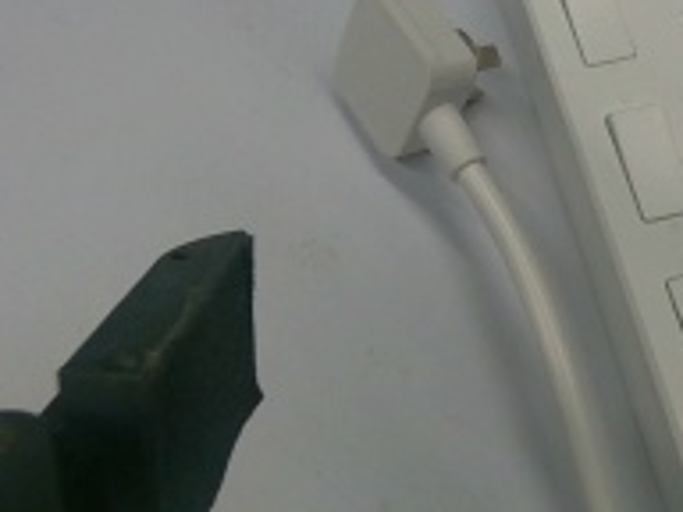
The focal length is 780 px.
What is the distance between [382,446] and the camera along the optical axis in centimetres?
19.3

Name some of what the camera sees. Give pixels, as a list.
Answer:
- white cord [542,328]

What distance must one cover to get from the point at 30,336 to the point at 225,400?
0.476ft

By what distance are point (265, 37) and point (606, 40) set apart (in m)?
0.103

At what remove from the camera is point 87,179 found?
230mm

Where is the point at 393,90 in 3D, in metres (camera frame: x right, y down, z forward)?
(0.014, -0.043, 0.200)

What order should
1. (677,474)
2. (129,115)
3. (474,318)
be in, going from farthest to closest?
1. (129,115)
2. (474,318)
3. (677,474)

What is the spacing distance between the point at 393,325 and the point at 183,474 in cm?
13.0

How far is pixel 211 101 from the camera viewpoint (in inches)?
9.20

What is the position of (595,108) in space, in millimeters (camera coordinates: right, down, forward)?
(64, -37, 188)

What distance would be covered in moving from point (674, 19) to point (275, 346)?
0.135m

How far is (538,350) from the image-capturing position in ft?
0.579

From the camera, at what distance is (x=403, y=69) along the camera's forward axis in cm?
19.4

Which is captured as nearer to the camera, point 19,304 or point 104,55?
point 19,304

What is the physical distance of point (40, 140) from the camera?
23.6 centimetres

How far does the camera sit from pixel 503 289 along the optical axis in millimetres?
202

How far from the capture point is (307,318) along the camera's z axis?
0.679 feet

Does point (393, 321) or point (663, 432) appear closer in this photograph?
point (663, 432)
